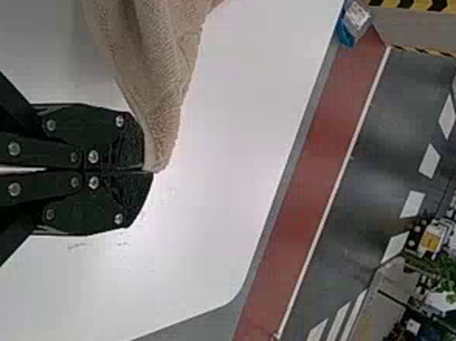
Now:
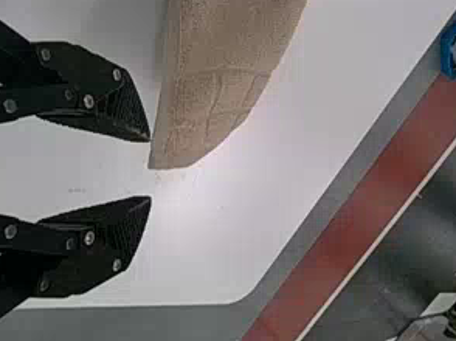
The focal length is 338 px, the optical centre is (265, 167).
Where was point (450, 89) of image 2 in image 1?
[351, 56]
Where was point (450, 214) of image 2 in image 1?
[381, 166]
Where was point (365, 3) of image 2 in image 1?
[276, 15]
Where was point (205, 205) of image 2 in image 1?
[189, 221]
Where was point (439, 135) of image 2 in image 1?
[353, 99]
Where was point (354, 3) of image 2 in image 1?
[268, 17]
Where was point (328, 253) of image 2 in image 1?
[287, 234]
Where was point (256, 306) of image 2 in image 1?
[237, 305]
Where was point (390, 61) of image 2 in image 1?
[306, 55]
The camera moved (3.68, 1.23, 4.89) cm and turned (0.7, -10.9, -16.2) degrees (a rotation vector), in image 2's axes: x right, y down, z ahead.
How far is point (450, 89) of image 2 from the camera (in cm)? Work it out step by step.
Match in image 1: (351, 56)
Lens distortion: small
With the camera's turn undone = (351, 56) rotated by (-0.7, 10.9, 16.2) degrees = (453, 92)
Parallax in x = 453 − 450 = 3 px, too small to triangulate
Estimated depth ≈ 222.3 cm
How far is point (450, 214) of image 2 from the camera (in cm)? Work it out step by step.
Match in image 1: (381, 166)
Lens distortion: small
With the camera's turn undone = (381, 166) rotated by (-0.7, 10.9, 16.2) degrees = (453, 215)
Parallax in x = 453 − 450 = 3 px, too small to triangulate
Estimated depth ≈ 373.7 cm
